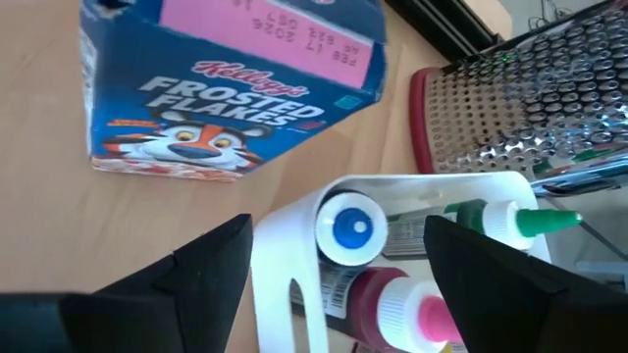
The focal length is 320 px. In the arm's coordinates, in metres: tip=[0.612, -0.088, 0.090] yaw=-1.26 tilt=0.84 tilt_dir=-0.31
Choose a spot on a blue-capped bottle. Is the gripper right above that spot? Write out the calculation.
Blue-capped bottle: pixel (354, 227)
Spot straight below the gripper: (305, 235)
Offset right in the picture ≈ 0.018 m
Offset up in the picture ≈ 0.003 m
Picture right, in the arm's axes = (cos(yaw), sin(yaw)) = (cos(-1.26), sin(-1.26)) = (0.306, -0.952)
Picture up, in the arm's axes = (-sin(yaw), cos(yaw)) = (0.952, 0.306)
Move = offset right · picture right + offset up · picture up = 0.018 · (0.306, -0.952) + 0.003 · (0.952, 0.306) = (0.008, -0.016) m
Target = tip + move = (0.612, -0.088) + (0.008, -0.016) = (0.620, -0.104) m
Distance to move = √(0.008² + (-0.016)²) = 0.018 m
Lined up (within 0.02 m)? 0.018 < 0.02, so yes
